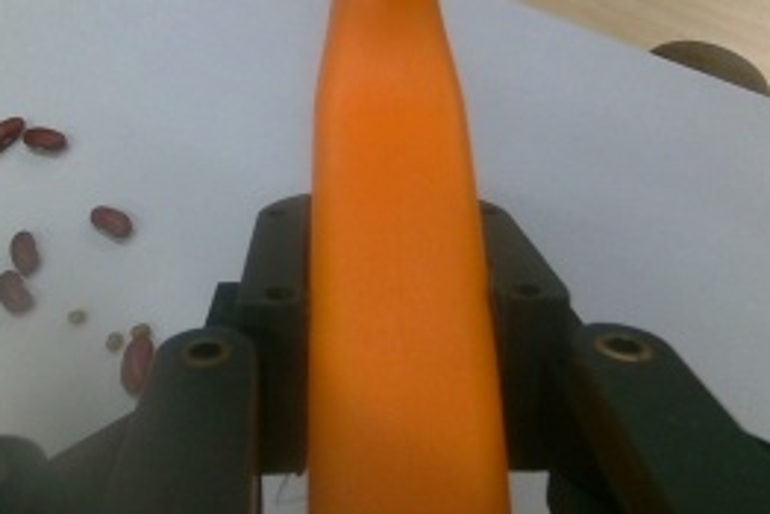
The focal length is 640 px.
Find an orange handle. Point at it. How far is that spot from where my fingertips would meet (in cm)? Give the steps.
Where the fingertips would meet: pixel (372, 247), depth ≈ 11.2 cm
Orange handle: pixel (407, 436), depth ≈ 7.0 cm
Ahead = object depth − fingertip depth = 7.0 − 11.2 = -4.2 cm
Right of the fingertips ≈ 0.0 cm
Down from the fingertips ≈ 1.8 cm
Total distance = √(ahead² + right² + down²) = √((-4.2)² + 0.0² + 1.8²) = 4.6 cm
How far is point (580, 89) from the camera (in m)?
0.230
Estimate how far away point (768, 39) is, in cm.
26.8
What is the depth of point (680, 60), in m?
0.264
